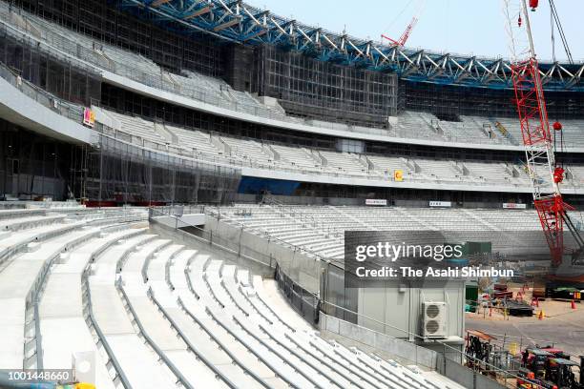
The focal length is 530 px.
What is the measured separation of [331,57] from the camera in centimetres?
5344

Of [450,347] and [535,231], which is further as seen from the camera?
[535,231]

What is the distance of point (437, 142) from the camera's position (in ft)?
188

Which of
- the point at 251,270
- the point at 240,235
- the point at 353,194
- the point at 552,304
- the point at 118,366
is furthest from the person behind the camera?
the point at 353,194

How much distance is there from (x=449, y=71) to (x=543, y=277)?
1227 inches

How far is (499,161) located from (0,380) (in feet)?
212

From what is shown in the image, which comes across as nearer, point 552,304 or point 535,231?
point 552,304

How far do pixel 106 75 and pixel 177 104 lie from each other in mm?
8321

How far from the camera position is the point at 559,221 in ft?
163

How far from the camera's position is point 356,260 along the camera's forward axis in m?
16.2

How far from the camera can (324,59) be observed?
175 ft

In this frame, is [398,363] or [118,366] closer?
[118,366]

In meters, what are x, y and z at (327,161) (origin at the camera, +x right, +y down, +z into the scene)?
(3.42, -3.15, 50.66)

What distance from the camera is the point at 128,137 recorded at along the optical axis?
89.7 feet

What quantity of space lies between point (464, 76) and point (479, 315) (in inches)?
1516

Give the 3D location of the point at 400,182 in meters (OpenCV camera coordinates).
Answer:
(10.60, -1.17, 51.88)

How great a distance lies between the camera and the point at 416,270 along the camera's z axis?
15617 mm

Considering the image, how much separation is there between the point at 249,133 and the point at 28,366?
43351 millimetres

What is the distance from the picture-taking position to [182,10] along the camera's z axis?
138 feet

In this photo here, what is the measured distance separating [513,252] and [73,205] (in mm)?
29821

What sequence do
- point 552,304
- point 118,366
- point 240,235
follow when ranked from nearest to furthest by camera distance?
point 118,366 < point 240,235 < point 552,304

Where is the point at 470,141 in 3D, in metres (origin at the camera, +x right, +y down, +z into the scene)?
(19.98, -5.91, 59.16)

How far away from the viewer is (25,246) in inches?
424
